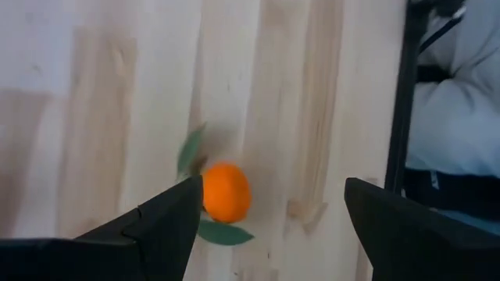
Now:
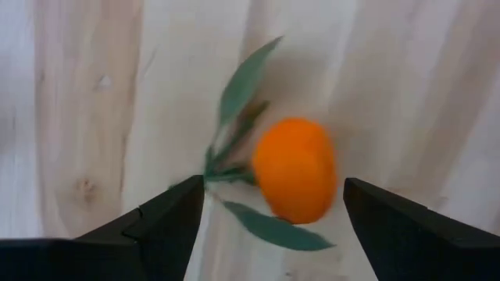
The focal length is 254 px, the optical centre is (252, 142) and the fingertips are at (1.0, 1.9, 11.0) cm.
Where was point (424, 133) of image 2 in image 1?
[301, 165]
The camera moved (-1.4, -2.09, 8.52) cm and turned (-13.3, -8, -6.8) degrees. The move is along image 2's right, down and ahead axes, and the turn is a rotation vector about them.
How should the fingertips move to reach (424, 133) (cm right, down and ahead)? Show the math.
Same point in image 1: (301, 165)
Lens distortion: small
Without the rotation = (301, 165) rotated by (13.3, 8, 6.8) degrees = (340, 114)
Shift in x = 340 - 424 = -84 px
Pixels from centre = 340 - 252 = 88 px
Depth = (focal length * move right - pixels from centre * move ahead) / shift = (254 * (-1.4) - 88 * 8.52) / (-84) = (-355.6 - 749.76) / (-84) = -1105.36 / (-84) = 13.2 cm
Right of the camera ≈ 9.1 cm
Down from the camera ≈ -0.5 cm
Offset = (right, down, depth) - fingertips = (9.1, -0.5, 13.2) - (1.0, 1.9, 11.0) = (8.1, -2.4, 2.2) cm
Between the fingers? no
